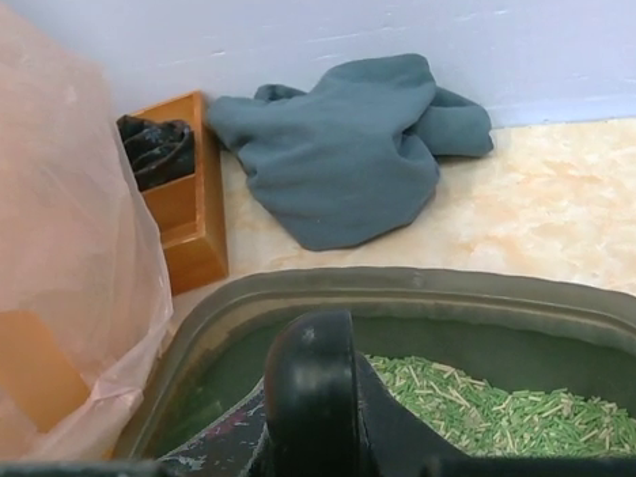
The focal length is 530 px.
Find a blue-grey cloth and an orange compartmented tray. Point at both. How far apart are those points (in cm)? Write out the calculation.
Blue-grey cloth: at (336, 156), depth ≈ 39.2 cm
Orange compartmented tray: at (185, 205), depth ≈ 47.6 cm
Gap across the image ≈ 13.7 cm
Depth gap = 47.6 - 39.2 = 8.4 cm
Total distance = √(gap across the image² + depth gap²) = √(13.7² + 8.4²) = 16.1 cm
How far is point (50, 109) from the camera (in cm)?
18.2
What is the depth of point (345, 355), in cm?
8.2
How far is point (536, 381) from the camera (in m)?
0.266
